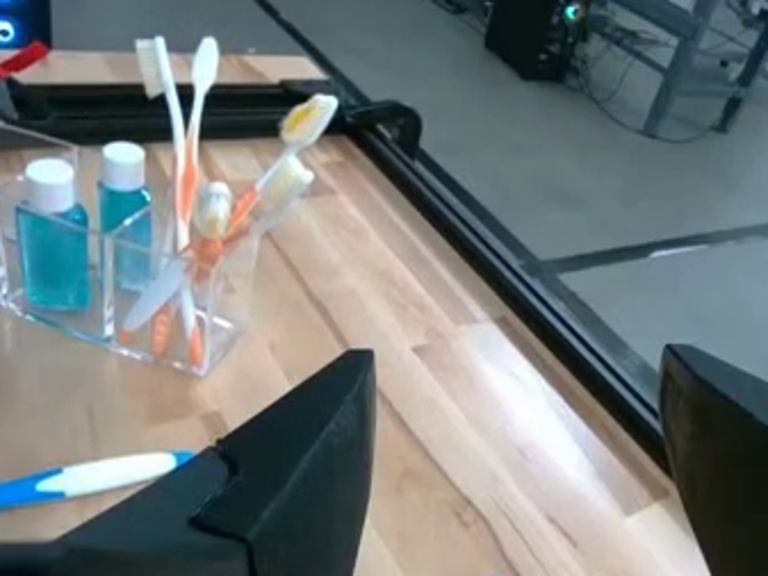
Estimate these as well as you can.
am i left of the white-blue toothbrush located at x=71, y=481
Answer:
no
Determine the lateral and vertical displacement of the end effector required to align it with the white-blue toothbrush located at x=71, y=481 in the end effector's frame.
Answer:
left by 18.9 centimetres, then down by 15.9 centimetres
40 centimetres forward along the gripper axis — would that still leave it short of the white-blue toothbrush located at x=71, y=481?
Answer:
no
